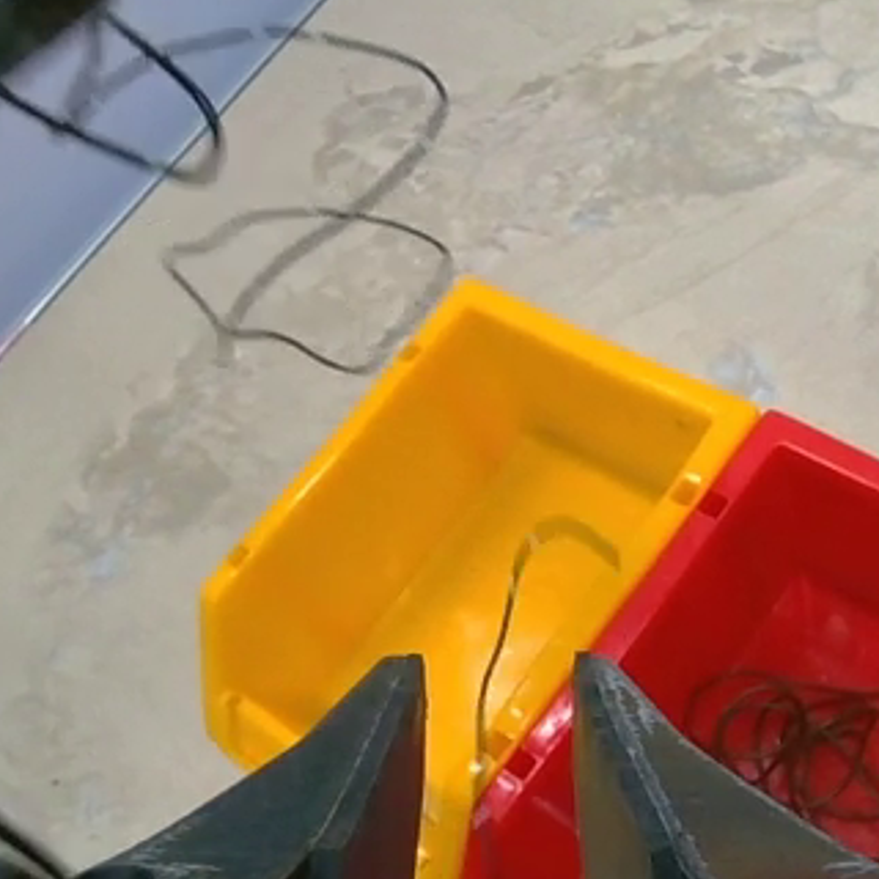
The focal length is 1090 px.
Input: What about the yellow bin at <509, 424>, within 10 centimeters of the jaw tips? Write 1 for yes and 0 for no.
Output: 0
